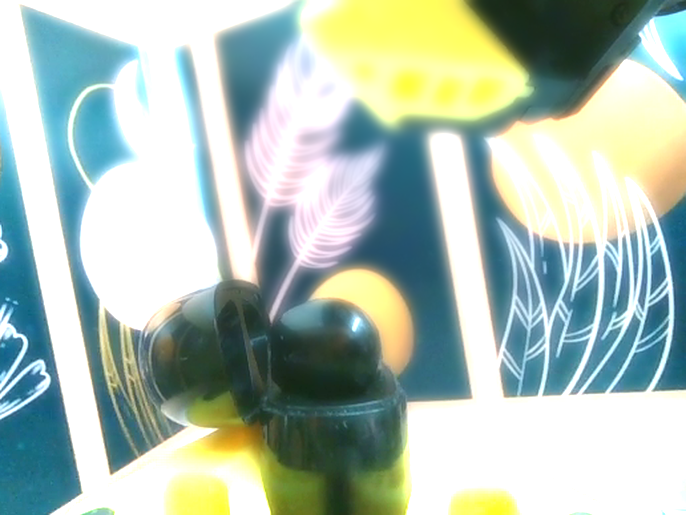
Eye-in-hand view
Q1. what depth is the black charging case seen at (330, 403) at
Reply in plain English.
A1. About 6.6 centimetres.

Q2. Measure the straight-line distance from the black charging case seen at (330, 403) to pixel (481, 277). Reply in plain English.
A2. Somewhere around 67.7 centimetres.

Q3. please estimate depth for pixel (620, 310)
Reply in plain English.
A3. Estimated at 65.7 centimetres.

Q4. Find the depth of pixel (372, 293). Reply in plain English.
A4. It's 77.6 centimetres away.

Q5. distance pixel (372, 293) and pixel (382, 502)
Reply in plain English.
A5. They're about 71.3 centimetres apart.

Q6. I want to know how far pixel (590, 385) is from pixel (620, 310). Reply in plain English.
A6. They're about 10.4 centimetres apart.

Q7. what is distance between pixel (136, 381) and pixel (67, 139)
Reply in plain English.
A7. That's roughly 34.1 centimetres.

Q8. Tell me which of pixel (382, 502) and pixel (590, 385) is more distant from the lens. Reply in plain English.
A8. Pixel (590, 385), I'd say.

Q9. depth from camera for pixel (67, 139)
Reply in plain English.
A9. The depth is 68.2 centimetres.

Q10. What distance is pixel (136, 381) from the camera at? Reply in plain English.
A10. 73.2 centimetres, roughly.

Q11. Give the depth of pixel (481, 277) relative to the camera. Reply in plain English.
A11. I'd say 71.6 centimetres.

